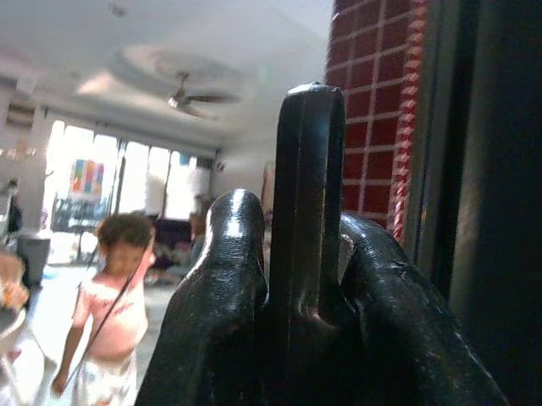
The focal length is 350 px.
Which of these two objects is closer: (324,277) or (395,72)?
(324,277)

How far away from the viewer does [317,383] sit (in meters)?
0.064

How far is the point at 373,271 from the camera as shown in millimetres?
68

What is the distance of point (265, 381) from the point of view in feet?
0.216

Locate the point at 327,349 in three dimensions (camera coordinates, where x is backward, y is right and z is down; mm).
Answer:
(-64, 10, 28)

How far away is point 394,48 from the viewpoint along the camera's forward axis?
0.521 metres

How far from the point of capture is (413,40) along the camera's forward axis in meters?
0.507

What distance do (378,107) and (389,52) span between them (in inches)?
3.35

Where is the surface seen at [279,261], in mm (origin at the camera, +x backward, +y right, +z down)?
(-69, 1, 12)

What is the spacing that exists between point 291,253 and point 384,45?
55.5cm

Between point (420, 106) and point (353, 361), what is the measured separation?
0.522m

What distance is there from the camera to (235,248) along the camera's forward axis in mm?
70

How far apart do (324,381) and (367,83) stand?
55.2cm

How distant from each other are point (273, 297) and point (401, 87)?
0.524 m

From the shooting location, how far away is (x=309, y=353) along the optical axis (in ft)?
0.210

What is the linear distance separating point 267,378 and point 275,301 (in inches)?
0.58

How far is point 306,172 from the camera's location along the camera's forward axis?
2.77 inches

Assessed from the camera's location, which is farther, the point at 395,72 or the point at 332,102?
the point at 395,72

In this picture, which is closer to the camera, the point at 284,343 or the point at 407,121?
the point at 284,343

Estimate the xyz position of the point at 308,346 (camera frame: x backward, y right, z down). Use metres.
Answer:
(-0.064, 0.006, 0.027)

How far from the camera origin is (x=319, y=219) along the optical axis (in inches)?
2.70
